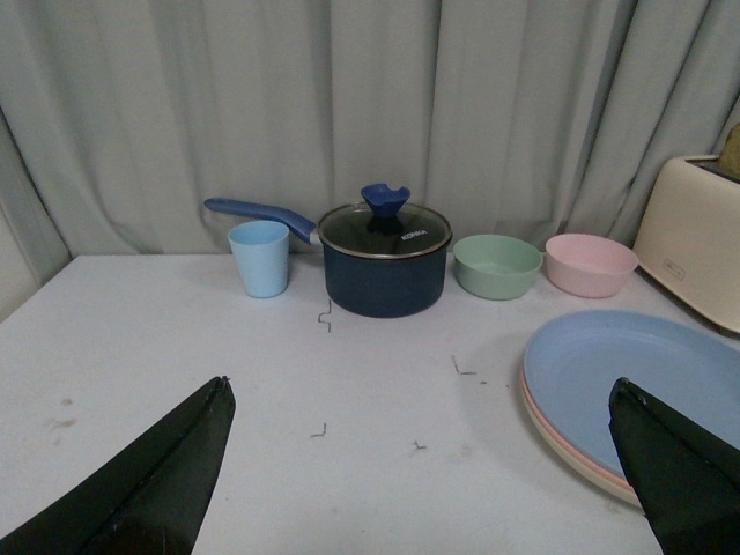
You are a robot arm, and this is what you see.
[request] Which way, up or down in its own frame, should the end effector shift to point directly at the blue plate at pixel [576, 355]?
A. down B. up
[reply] A
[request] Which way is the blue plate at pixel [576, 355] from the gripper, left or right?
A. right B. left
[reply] A
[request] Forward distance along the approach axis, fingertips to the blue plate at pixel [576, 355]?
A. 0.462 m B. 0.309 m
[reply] B
